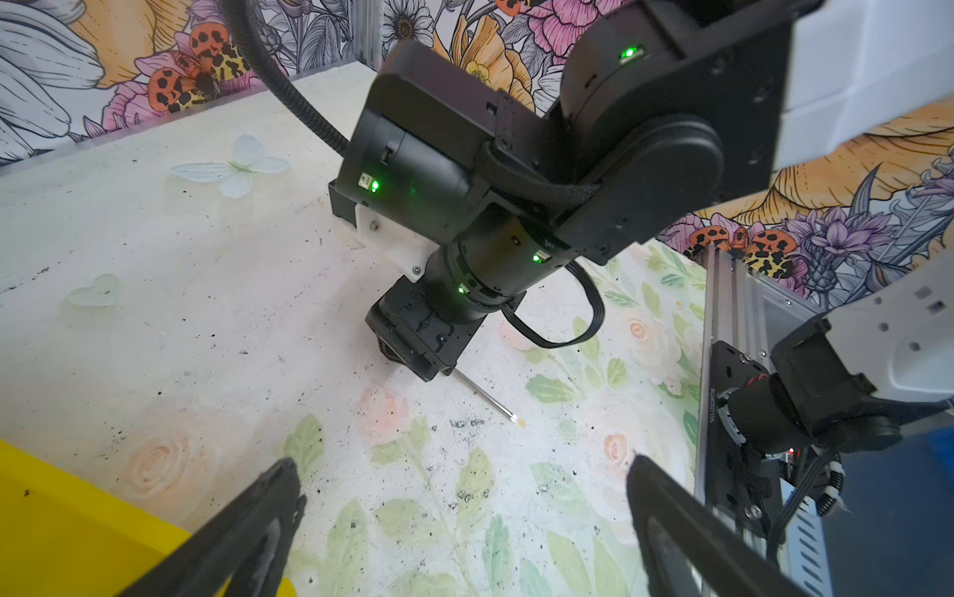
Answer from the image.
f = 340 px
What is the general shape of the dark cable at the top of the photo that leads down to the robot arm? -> Long, tubular and curved
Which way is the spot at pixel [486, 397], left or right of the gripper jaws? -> Right.
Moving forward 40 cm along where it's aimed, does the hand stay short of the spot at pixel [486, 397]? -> No.
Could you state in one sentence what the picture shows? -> The picture shows a black and white robotic arm positioned over a floral-patterned table, with a thin tool beneath its end and a colourful floral backdrop behind it.
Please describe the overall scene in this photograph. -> A black and white robotic arm with small green lights reaches over a pale table surface decorated with faded flowers and green leaves. A thin, brush-like tool extends from beneath its end, and two blurred dark gripper fingers appear at the lower edge beside a yellow object on the left. Behind the table is a colourful floral pattern with spotted insects, and part of another arm-like device is visible on the right.
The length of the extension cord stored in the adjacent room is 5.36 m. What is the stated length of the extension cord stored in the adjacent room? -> 5.36 m
